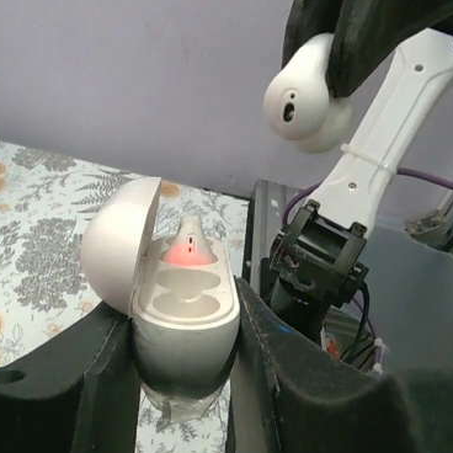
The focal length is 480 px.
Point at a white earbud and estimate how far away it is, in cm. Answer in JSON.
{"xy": [303, 113], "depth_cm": 9.5}
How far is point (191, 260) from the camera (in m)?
0.11
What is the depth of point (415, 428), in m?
0.03
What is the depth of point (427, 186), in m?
0.73
